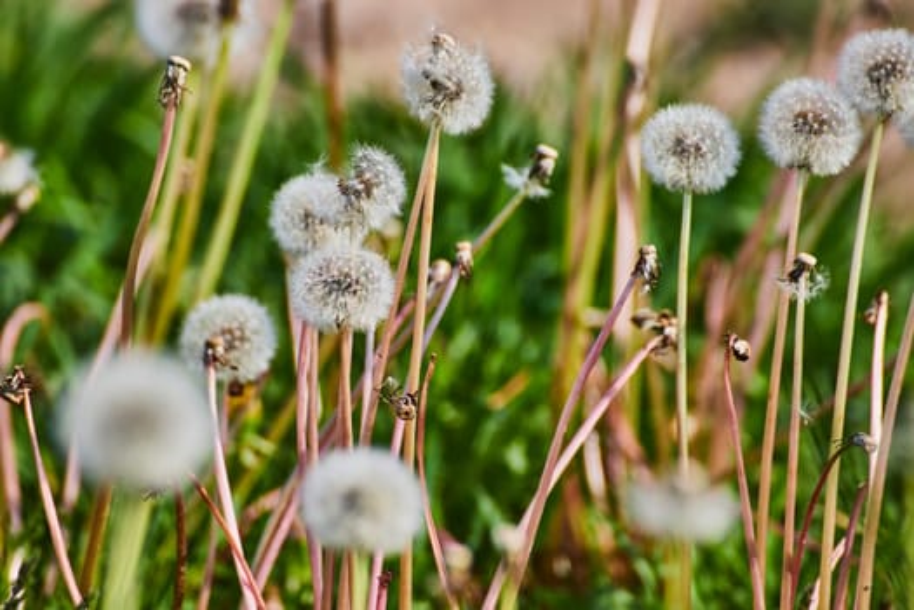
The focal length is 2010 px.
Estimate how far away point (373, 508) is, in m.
0.631
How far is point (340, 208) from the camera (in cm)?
75.4
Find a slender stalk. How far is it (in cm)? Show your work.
Pixel: (777, 377)
Edges: (763, 579), (798, 171)
Size in the image = √((798 − 763)² + (579 − 171)²) = 409 px
Real size ≈ 15.8 cm
Depth = focal length × real size / size in the image = 2010 × 15.8 / 409 = 77.6 cm
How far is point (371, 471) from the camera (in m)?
0.641
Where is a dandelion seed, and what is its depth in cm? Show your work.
Pixel: (138, 422)
Edges: (60, 412), (211, 433)
Size in the image = √((211 − 60)² + (433 − 412)²) = 152 px
Real size ≈ 4.7 cm
Depth = focal length × real size / size in the image = 2010 × 4.7 / 152 = 62.2 cm
